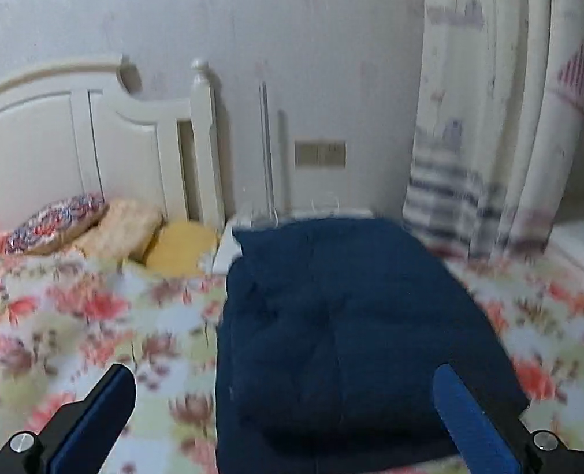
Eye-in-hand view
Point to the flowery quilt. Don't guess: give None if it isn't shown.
11,347
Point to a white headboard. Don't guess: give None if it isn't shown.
69,133
